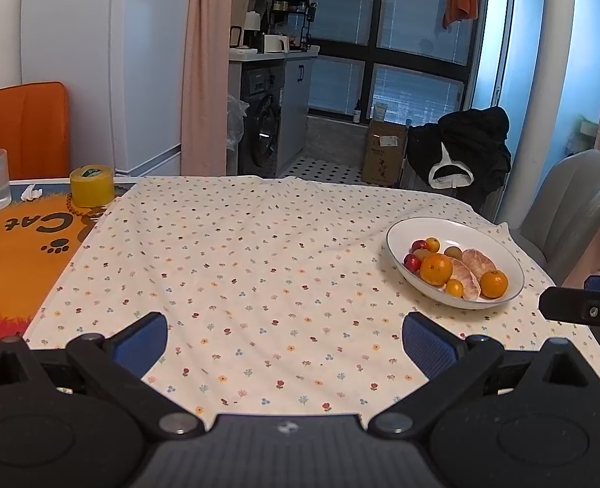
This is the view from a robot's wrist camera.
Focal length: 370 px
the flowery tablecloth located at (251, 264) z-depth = 46.3 cm
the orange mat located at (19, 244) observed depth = 43.0 cm
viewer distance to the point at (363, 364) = 34.2 cm
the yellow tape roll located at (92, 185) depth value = 53.1 cm
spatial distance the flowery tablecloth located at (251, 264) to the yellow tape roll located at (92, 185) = 31.3 cm
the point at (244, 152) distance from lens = 186.4 cm
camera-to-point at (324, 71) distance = 278.7 cm
